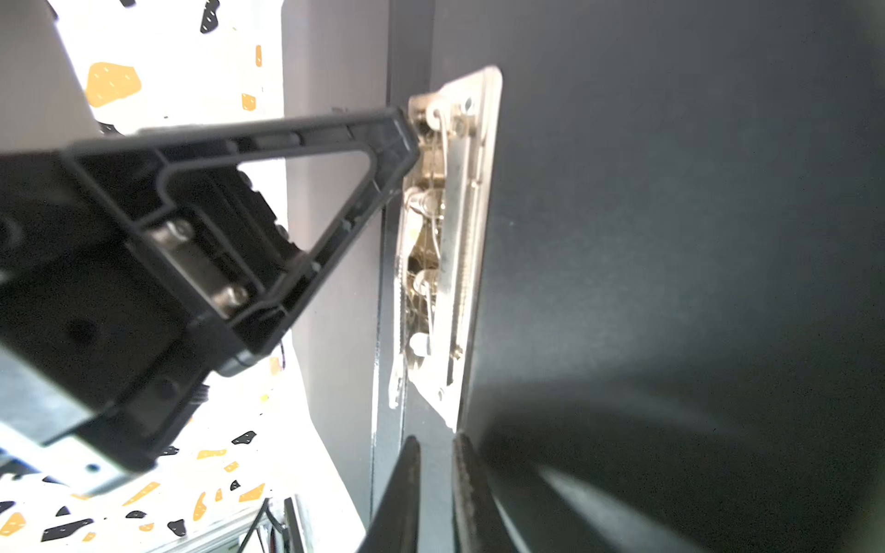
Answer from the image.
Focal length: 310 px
- Does the hand's line of travel pass the silver metal spine clip seen at [445, 240] at a distance of 0.04 meters or less?
A: No B: Yes
- A
- State the up/down offset of the thin flat folder seen at [671, 240] from the gripper's pointing line in the tool frame.
A: 0.07 meters up B: 0.07 meters down
- A
- how far in front of the tool tip is the silver metal spine clip seen at [445, 240], along the approach
Roughly is fine.
- 0.02 meters
- Left/right offset of the thin flat folder seen at [671, 240] with respect to the end effector?
A: 0.04 meters to the right B: 0.04 meters to the left
- A
